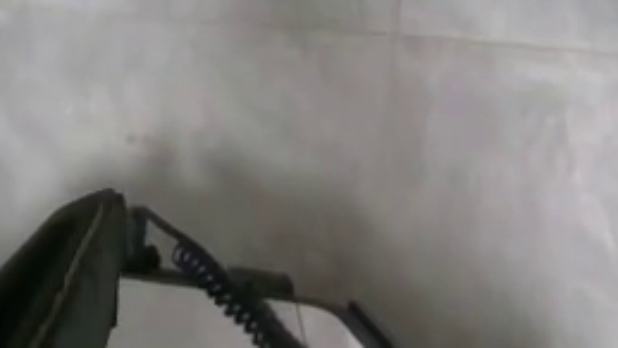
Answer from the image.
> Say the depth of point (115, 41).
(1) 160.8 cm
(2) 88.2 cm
2
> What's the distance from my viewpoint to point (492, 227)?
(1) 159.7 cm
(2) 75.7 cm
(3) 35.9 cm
2
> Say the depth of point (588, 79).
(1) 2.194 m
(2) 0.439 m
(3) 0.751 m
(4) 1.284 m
3
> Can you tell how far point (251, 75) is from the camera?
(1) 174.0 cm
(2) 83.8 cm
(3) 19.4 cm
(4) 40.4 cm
2
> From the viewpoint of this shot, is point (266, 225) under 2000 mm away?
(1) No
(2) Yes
2
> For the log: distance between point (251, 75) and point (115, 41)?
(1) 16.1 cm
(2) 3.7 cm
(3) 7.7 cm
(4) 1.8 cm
1
